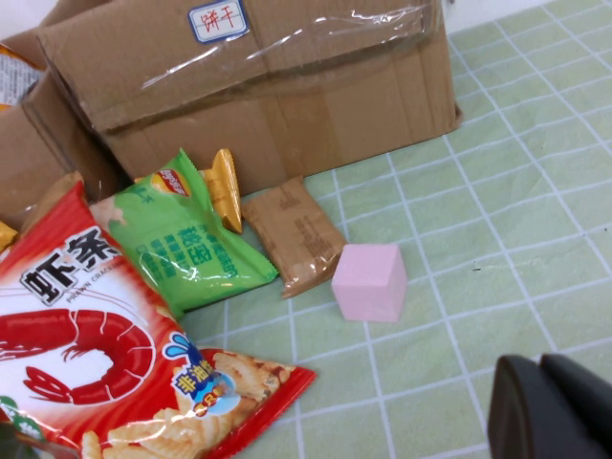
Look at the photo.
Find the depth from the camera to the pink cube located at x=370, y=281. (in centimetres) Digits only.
36
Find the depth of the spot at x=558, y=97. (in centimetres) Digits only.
50
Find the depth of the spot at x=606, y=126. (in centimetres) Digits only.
45
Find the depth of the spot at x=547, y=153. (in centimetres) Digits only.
45
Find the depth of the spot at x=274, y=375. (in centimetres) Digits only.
35
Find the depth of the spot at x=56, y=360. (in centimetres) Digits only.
31
